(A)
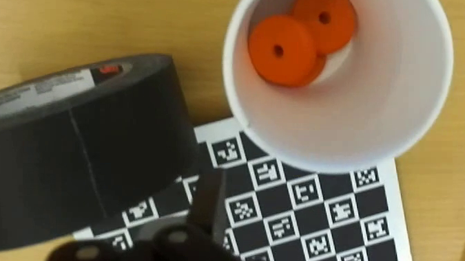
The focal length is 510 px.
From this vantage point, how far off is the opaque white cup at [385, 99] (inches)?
8.9 in
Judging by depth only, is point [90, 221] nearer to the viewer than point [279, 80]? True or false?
true
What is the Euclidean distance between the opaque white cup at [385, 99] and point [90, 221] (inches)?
5.4 in
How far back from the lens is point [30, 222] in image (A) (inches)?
7.7 in
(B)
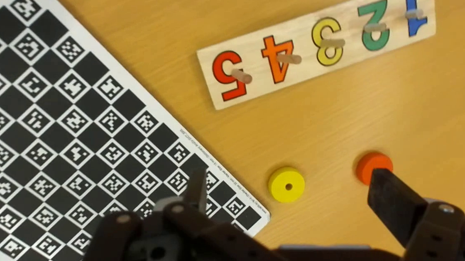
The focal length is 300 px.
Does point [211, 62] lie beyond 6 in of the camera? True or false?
true
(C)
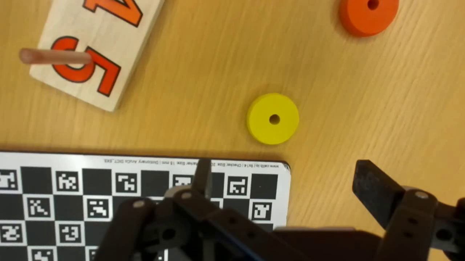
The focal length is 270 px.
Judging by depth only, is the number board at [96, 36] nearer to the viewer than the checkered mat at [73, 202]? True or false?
true
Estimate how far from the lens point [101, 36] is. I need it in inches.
6.4 in
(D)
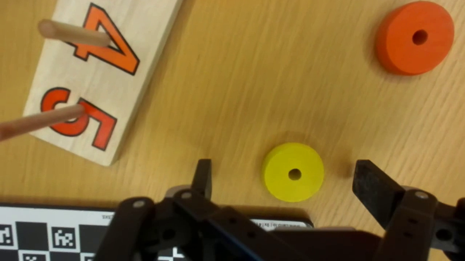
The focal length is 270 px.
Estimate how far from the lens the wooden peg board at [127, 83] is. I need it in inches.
5.6 in
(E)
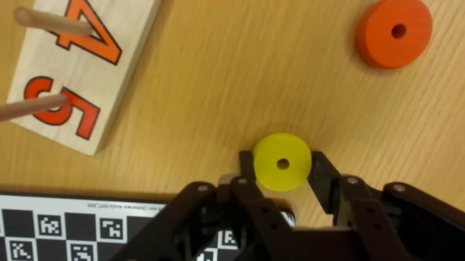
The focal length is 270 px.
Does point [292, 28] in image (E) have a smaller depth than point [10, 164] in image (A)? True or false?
true
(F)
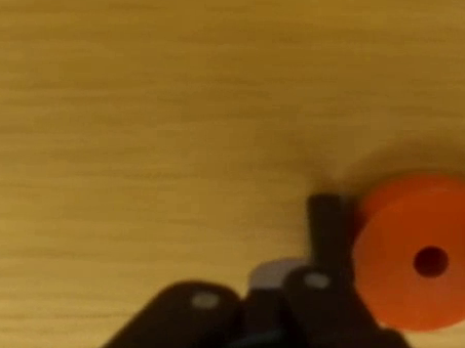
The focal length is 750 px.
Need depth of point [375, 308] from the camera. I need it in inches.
6.6 in
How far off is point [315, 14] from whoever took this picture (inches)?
6.0 in
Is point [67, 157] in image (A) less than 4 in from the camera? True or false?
false
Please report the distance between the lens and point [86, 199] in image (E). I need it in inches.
6.7 in
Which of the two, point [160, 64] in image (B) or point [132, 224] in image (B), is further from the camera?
point [160, 64] in image (B)
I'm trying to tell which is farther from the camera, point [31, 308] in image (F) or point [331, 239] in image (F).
point [31, 308] in image (F)
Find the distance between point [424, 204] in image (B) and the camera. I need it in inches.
4.8 in
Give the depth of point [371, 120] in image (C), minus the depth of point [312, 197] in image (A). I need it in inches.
-4.3 in
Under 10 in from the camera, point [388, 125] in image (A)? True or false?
true
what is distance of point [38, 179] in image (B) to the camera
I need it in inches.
10.0 in
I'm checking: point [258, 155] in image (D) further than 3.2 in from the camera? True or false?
true
